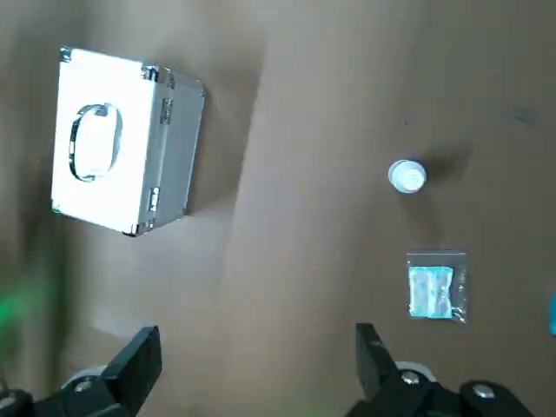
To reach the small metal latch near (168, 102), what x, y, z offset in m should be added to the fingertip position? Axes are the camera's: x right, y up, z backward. -0.151, 0.211, -0.330
